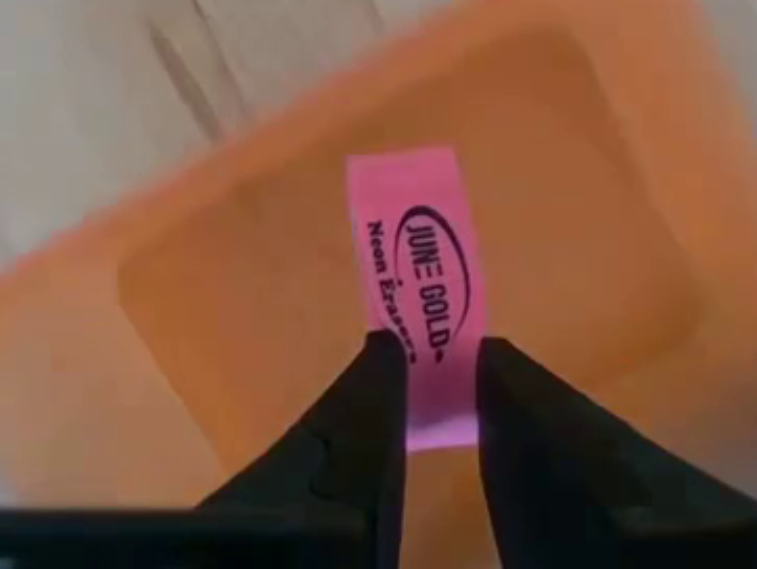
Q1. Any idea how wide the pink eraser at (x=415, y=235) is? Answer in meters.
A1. 0.02 m

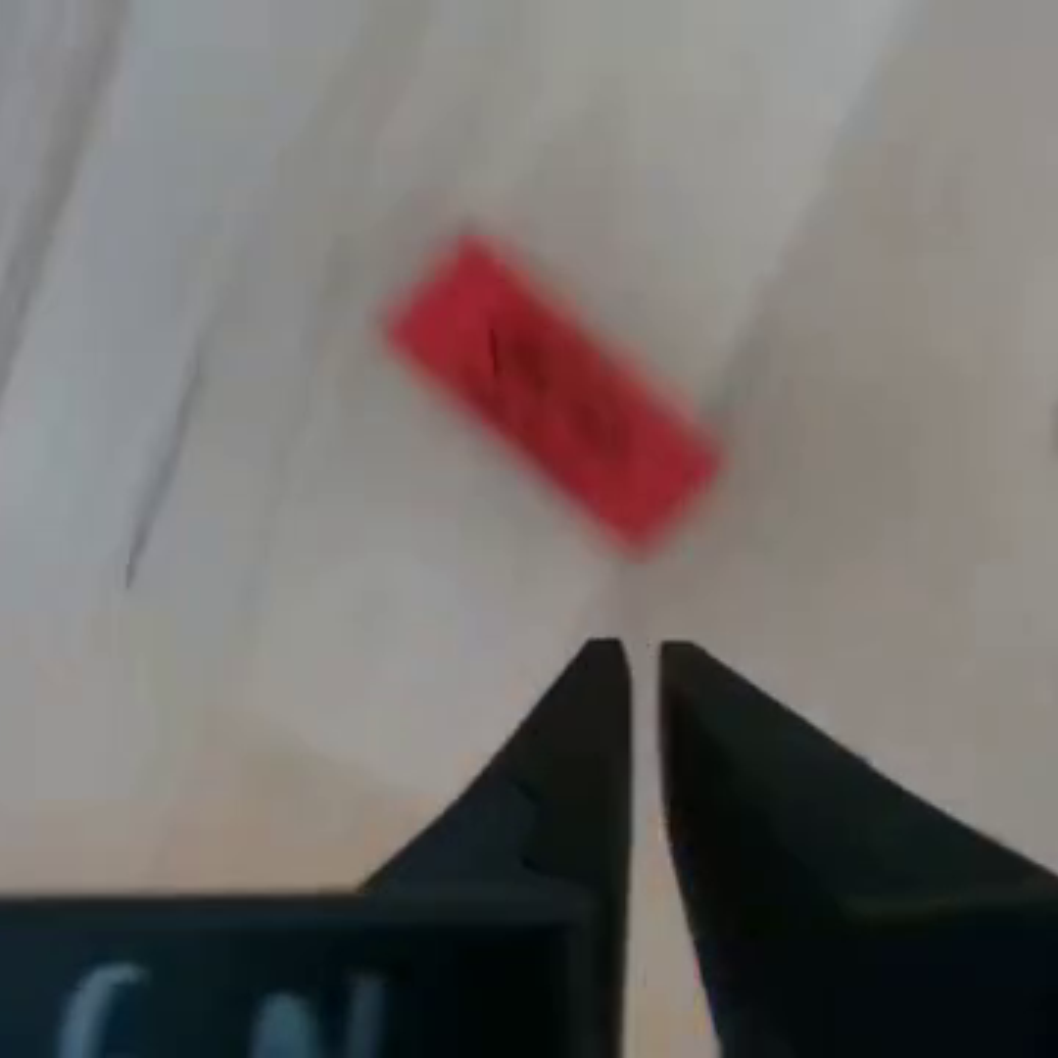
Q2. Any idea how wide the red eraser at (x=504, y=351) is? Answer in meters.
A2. 0.02 m

